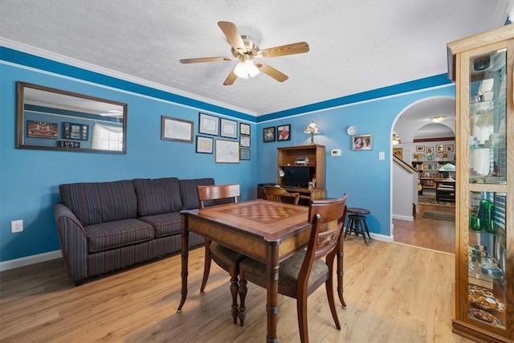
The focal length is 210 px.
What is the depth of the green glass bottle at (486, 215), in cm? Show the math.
Endpoints: (485, 199), (485, 231)
True size ≈ 22.4 cm
Size in the image = 231 - 199 = 32 px
Distance = focal length * true size / size in the image = 210 * 22.4 / 32 = 147.0 cm
